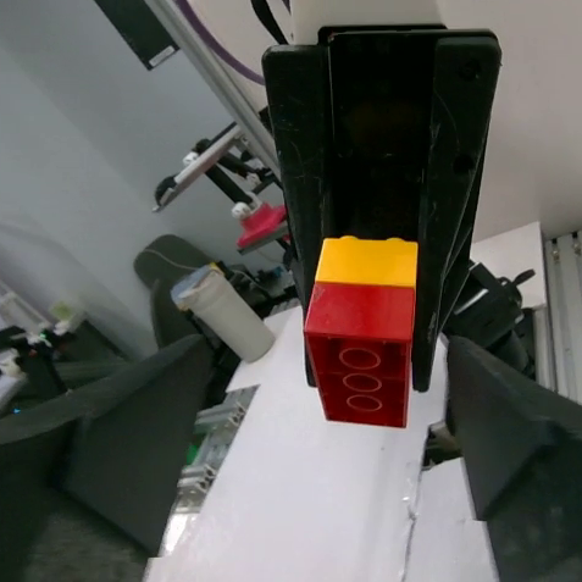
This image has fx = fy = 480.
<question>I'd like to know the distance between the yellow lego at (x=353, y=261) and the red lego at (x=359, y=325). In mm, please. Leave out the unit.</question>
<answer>24</answer>
